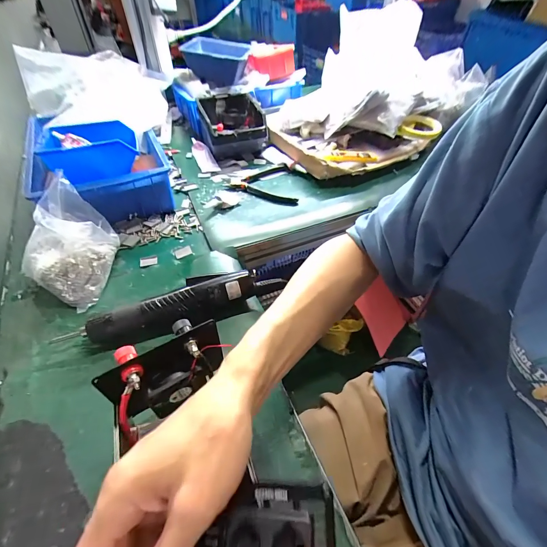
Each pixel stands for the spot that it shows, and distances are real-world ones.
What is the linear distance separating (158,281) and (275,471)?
0.902 feet

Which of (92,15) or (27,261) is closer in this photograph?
(27,261)

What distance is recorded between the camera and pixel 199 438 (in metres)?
0.177

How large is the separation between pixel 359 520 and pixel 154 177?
1.711 feet

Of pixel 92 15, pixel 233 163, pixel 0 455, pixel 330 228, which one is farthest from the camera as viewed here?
pixel 92 15

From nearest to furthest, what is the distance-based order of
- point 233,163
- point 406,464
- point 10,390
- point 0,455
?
1. point 0,455
2. point 10,390
3. point 406,464
4. point 233,163

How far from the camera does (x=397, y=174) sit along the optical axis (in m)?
0.600

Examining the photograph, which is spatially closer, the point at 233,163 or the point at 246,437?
the point at 246,437

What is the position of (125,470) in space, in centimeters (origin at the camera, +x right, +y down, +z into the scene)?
(-8.2, 10.9, 16.9)

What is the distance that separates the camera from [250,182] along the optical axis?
57.8cm

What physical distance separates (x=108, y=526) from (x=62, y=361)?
0.240m

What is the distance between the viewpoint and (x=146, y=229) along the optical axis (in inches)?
19.34

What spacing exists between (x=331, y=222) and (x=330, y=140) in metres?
0.206

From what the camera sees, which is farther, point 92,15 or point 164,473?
point 92,15

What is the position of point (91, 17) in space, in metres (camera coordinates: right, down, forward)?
(-0.653, -0.921, 1.099)

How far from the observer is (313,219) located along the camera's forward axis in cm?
55.0

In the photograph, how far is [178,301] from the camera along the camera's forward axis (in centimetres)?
36.1

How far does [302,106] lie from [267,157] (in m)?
0.191

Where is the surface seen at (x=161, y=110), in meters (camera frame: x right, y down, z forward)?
(-0.267, -0.389, 0.730)

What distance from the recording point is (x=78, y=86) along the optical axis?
57.2cm

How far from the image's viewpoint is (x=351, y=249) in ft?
1.115

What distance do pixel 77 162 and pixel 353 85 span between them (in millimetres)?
721

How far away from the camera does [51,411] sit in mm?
304
